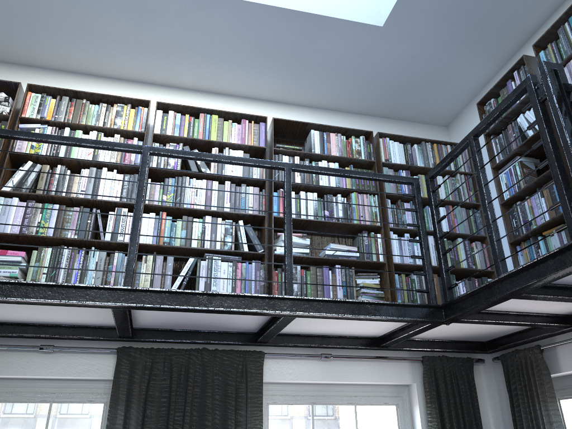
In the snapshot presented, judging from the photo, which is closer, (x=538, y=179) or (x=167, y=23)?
(x=538, y=179)

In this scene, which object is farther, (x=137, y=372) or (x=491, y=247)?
(x=137, y=372)

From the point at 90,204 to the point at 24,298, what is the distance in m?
1.13

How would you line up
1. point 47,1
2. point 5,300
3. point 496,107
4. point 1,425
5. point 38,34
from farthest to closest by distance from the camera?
point 38,34 → point 47,1 → point 1,425 → point 496,107 → point 5,300

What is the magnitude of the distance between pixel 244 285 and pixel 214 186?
76cm

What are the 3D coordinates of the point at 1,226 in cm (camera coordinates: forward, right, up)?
(308, -177, -20)

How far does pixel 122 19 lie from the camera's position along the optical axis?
3517 millimetres

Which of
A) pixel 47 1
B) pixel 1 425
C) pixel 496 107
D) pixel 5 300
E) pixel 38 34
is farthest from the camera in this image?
pixel 38 34

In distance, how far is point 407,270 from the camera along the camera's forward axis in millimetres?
3763

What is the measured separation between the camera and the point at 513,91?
2409 mm

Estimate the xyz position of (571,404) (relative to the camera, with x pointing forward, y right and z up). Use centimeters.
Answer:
(320, 185, -136)

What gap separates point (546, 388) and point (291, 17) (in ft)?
9.75

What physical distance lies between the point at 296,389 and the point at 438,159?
218 cm

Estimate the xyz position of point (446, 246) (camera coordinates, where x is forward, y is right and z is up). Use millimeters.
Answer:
(3831, 1243, -398)

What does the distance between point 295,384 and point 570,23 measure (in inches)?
115

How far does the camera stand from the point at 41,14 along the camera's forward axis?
11.4 ft

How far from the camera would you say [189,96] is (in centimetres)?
418

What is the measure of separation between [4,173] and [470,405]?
3.52m

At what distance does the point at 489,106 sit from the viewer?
3680 mm

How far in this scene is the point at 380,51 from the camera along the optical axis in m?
3.82

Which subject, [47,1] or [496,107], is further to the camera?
[47,1]

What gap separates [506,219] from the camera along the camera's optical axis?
11.0 feet

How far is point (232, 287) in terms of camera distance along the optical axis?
3.27m
